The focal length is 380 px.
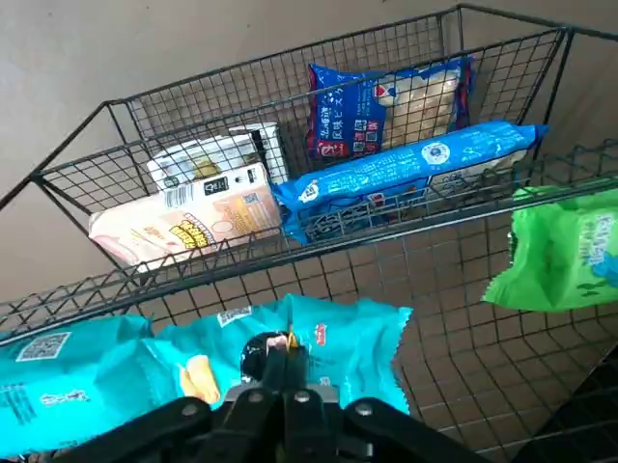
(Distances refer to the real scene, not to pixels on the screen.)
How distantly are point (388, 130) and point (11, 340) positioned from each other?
1.308 feet

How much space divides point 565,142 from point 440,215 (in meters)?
0.511

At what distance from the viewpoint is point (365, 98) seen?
418 mm

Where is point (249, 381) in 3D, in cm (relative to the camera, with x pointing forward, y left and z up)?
(14.7, 2.4, -5.9)

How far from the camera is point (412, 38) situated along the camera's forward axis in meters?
0.453

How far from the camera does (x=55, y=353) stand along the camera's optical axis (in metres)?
0.143

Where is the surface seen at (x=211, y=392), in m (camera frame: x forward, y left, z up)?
(0.147, 0.039, -0.063)

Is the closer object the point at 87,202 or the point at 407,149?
the point at 407,149

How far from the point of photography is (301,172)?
50.5cm

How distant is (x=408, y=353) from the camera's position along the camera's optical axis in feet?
2.067

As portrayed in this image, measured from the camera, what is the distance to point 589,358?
66.0cm

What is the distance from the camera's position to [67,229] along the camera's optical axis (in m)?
0.520

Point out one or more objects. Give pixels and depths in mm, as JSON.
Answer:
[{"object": "teal chips bag", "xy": [357, 338], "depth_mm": 156}, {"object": "white packet", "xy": [184, 217], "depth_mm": 316}, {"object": "green bag", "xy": [565, 251], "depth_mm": 135}]

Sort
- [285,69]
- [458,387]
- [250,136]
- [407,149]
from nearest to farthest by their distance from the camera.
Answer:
[407,149]
[250,136]
[285,69]
[458,387]

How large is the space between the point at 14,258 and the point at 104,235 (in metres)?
0.333

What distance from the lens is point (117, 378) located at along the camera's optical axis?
0.472 feet

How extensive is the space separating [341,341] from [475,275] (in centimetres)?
49.7
